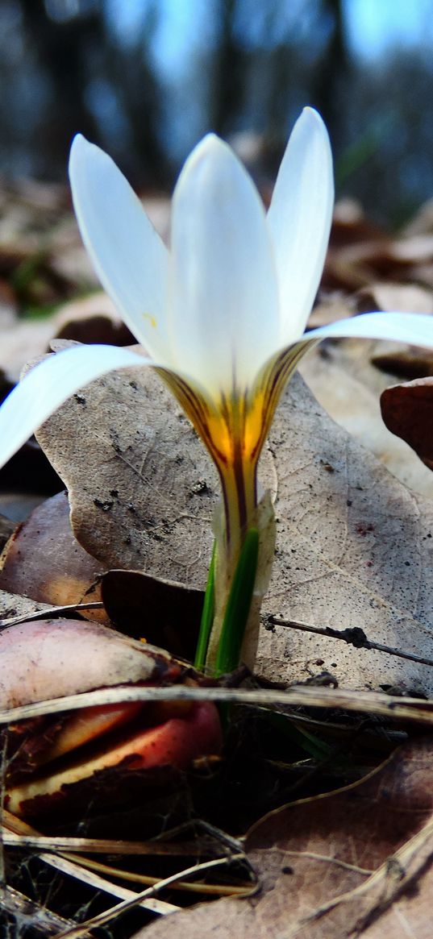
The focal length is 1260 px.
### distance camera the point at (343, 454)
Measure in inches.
7.5in

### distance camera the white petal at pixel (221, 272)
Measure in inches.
5.4in

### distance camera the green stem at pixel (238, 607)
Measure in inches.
5.7in

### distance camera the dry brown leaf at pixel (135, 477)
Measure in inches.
6.9in

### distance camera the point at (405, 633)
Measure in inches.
6.5in

